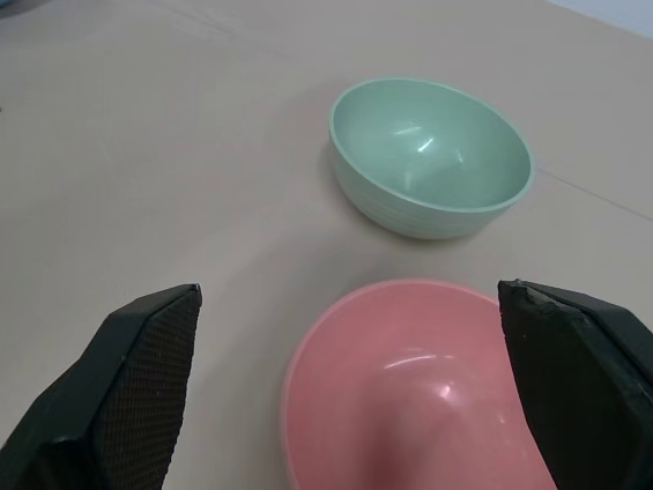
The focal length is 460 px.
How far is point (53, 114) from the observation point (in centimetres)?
31.4

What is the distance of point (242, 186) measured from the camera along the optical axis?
301 millimetres

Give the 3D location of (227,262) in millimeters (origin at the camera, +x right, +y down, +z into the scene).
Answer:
(-57, 10, 261)

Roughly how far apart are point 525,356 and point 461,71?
42.7 centimetres

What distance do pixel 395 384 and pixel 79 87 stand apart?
31.3cm

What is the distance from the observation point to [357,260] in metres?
0.28

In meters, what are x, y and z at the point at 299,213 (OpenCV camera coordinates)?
(-0.017, -0.021, 0.296)

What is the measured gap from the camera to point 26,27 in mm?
375

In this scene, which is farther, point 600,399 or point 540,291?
point 540,291

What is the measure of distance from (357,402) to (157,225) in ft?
0.51

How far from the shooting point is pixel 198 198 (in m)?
0.29

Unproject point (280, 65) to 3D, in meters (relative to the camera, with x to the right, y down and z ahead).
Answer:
(-0.042, -0.162, 0.410)

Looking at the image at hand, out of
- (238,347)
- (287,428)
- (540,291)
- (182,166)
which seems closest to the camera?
(540,291)

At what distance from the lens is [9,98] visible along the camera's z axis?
316 millimetres

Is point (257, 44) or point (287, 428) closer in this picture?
point (287, 428)

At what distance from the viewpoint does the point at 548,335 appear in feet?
0.26

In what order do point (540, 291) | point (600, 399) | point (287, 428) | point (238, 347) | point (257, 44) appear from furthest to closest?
point (257, 44)
point (238, 347)
point (287, 428)
point (540, 291)
point (600, 399)

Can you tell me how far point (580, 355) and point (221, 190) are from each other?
0.837ft

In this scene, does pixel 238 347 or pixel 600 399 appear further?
pixel 238 347

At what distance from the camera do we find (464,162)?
0.33m

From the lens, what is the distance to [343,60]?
434mm

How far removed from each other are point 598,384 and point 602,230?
0.31m

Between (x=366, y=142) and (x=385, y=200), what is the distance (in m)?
0.08
